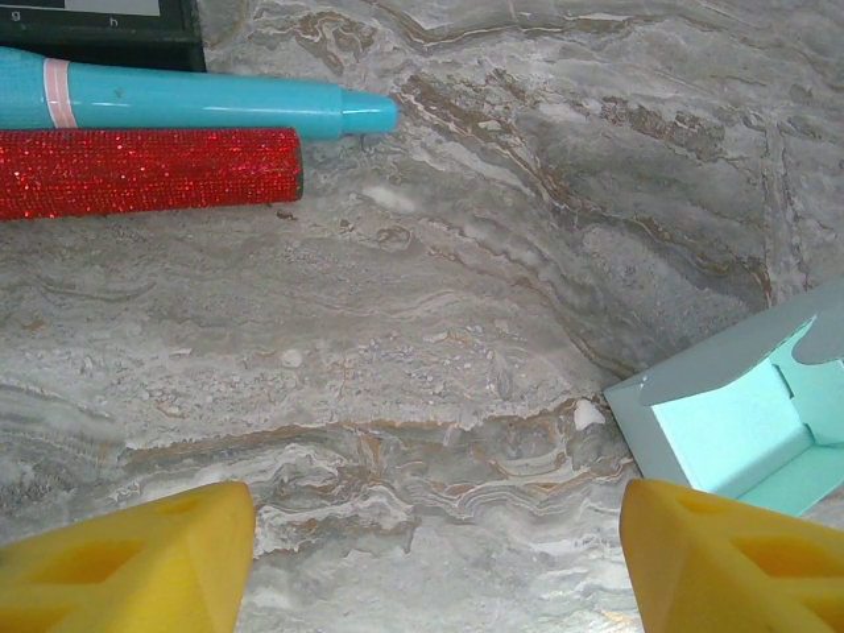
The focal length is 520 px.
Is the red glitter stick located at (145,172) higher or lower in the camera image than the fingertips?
The red glitter stick located at (145,172) is higher in the camera image.
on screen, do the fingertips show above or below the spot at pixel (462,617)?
In the picture, the fingertips are above the spot at pixel (462,617).
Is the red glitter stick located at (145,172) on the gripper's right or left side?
I'd say left.
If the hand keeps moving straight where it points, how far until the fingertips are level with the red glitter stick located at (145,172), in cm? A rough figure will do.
18 cm ahead.
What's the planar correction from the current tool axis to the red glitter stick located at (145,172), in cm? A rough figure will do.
Shift 14 cm left and 3 cm up.
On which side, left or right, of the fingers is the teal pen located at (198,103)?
Left for the teal pen located at (198,103).
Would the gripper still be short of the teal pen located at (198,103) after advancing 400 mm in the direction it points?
nope
